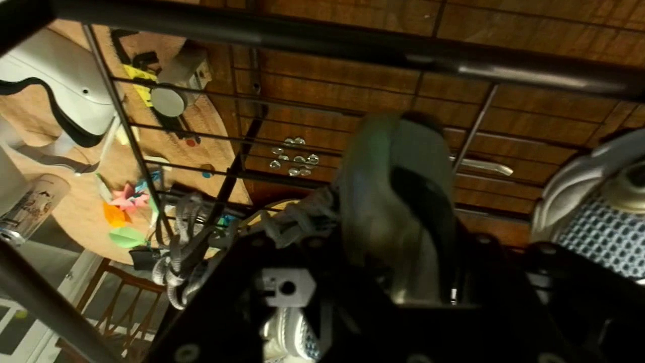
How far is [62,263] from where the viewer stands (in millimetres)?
1795

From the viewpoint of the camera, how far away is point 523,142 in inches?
22.02

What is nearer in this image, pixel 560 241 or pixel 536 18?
pixel 560 241

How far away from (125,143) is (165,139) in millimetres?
63

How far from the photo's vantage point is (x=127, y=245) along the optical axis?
2.394 ft

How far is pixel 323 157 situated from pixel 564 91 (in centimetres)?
48.9

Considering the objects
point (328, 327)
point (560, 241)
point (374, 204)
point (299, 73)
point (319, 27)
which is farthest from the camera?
point (299, 73)

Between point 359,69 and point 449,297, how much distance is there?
0.431 metres

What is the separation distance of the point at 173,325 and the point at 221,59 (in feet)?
1.628

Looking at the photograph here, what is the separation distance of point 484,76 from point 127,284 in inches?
73.40

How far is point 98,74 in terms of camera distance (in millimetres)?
518

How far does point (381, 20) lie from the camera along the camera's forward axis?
0.455 metres

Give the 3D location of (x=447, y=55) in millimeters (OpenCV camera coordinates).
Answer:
(51, -53, 154)

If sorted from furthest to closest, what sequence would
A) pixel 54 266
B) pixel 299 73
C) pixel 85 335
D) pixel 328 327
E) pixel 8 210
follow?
pixel 54 266 → pixel 8 210 → pixel 299 73 → pixel 85 335 → pixel 328 327

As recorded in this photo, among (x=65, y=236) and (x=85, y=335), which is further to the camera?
(x=65, y=236)

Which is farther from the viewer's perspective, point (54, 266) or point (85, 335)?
point (54, 266)

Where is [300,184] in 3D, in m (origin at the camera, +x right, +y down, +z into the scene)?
(-0.033, 0.003, 0.492)

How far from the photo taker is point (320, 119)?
0.579 metres

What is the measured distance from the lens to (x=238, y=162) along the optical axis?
0.492m

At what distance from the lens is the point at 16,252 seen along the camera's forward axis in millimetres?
161

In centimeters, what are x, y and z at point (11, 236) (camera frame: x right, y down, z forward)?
(-57.9, 10.0, 68.3)

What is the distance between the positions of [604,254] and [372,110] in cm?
43.1

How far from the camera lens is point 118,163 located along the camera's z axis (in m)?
0.698
